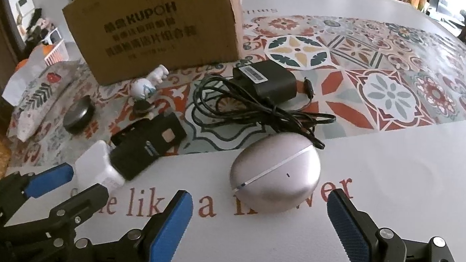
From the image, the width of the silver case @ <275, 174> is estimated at 2.3 inches.
